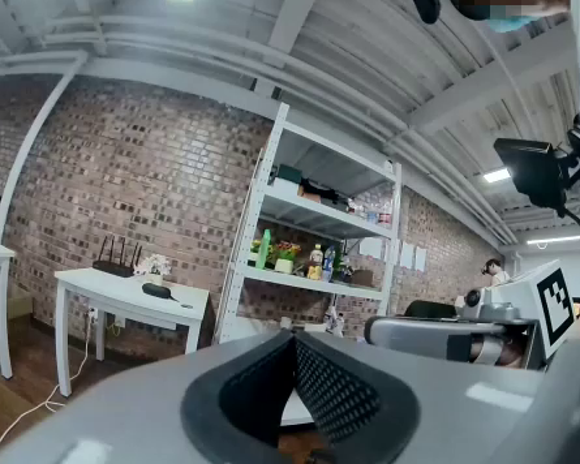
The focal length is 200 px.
Pick the farther one: the case @ [155, 287] or pixel [424, 188]. Reply in plain English.
Pixel [424, 188] is further.
Pick the farther one: pixel [336, 286] or pixel [170, 211]. Reply in plain English.
Pixel [170, 211] is further.
Pick the farther one: pixel [369, 168] or pixel [382, 127]. Reply in plain English.
Pixel [382, 127] is further.
Please tell me the depth of pixel [394, 72] as seen from the camera. Measure in cm. Roughly is fine. Reply in plain English.
146 cm, roughly.
I want to know how far pixel [383, 252] is from the camera. Measure in cm. Roughly is fine. Reply in plain English.
I'd estimate 205 cm.
